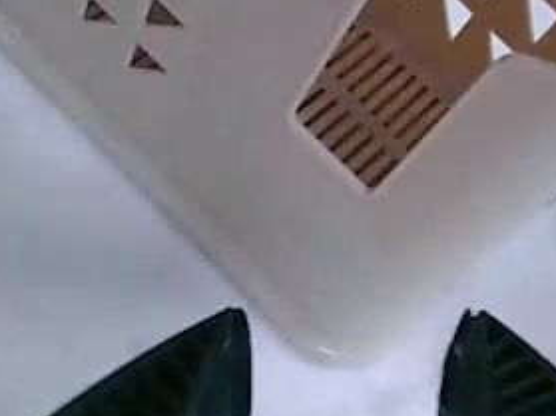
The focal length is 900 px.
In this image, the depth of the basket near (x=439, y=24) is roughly 263 mm.
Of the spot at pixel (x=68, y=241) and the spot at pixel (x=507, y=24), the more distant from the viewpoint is the spot at pixel (x=507, y=24).
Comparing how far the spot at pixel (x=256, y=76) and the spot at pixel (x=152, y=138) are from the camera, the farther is the spot at pixel (x=152, y=138).
